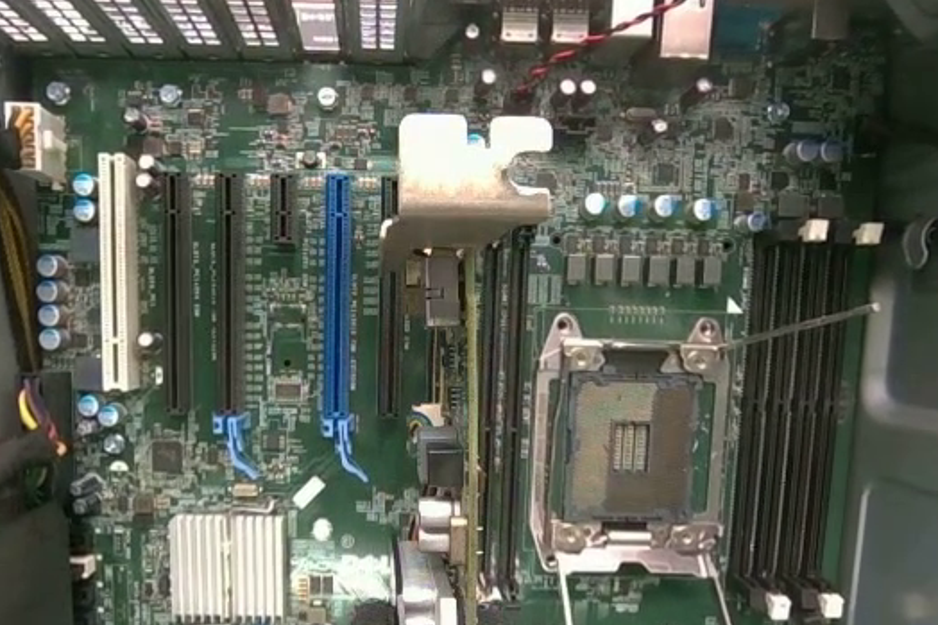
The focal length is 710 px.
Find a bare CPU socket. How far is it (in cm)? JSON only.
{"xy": [625, 437], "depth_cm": 27.8}
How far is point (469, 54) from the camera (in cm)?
26.1
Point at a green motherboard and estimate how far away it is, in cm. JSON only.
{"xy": [142, 493], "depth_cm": 27.9}
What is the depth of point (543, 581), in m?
0.285
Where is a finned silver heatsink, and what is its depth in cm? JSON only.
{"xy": [226, 561], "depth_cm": 28.0}
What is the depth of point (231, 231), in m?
0.266
